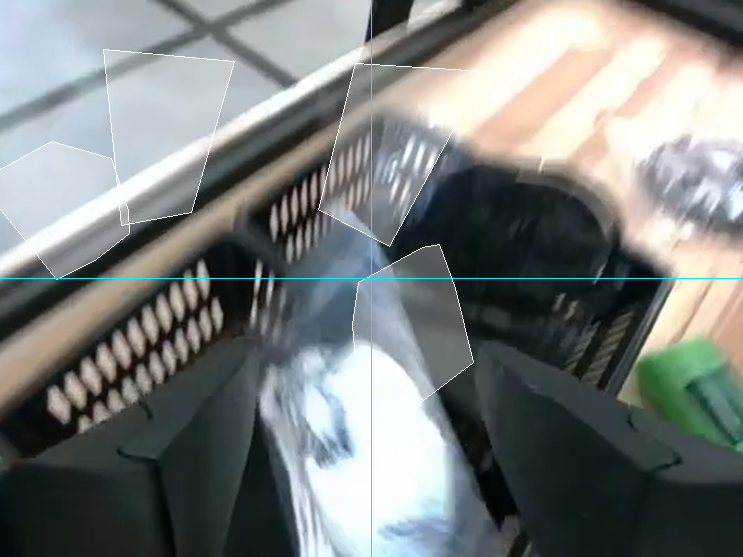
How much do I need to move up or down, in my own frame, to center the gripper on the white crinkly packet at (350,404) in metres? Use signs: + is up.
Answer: -0.042
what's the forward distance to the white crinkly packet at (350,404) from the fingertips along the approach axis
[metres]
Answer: 0.049
